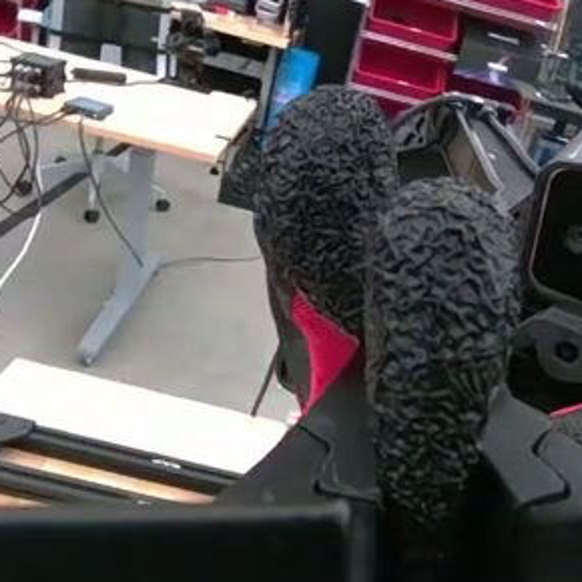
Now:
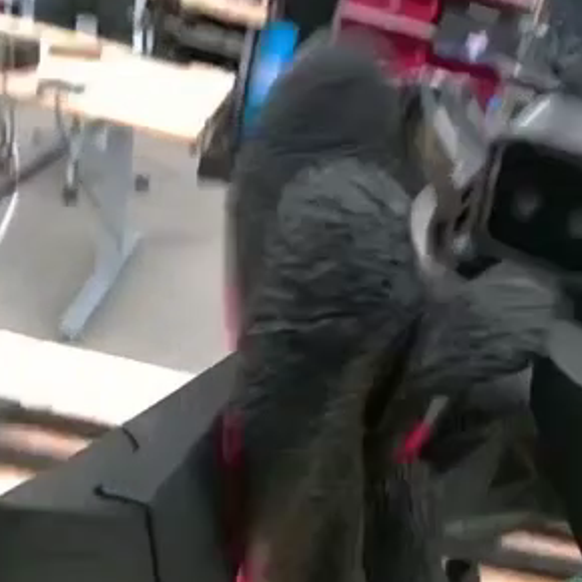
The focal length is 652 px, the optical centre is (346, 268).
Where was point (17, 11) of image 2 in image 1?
[43, 41]
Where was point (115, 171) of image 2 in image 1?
[136, 194]
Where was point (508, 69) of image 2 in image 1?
[528, 94]
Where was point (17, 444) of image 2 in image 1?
[30, 474]
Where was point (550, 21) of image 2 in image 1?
[569, 49]
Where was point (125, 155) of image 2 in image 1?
[146, 179]
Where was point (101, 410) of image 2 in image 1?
[117, 439]
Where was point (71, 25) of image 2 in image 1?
[96, 53]
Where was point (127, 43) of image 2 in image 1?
[150, 71]
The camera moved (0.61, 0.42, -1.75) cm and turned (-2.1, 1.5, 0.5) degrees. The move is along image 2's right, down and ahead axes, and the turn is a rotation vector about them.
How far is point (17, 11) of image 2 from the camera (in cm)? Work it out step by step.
Match in image 1: (43, 41)
Lens distortion: small
With the camera's turn undone = (43, 41) rotated by (2.1, -1.5, -0.5) degrees = (16, 14)
Parallax in y = 14 - 11 = 3 px, too small to triangulate
Depth by eye ≈ 274.5 cm
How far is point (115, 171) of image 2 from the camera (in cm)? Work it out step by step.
Match in image 1: (136, 194)
Lens distortion: small
With the camera's turn undone = (136, 194) rotated by (2.1, -1.5, -0.5) degrees = (115, 171)
Parallax in x = 115 - 115 = 0 px, too small to triangulate
Depth by eye ≈ 251.2 cm
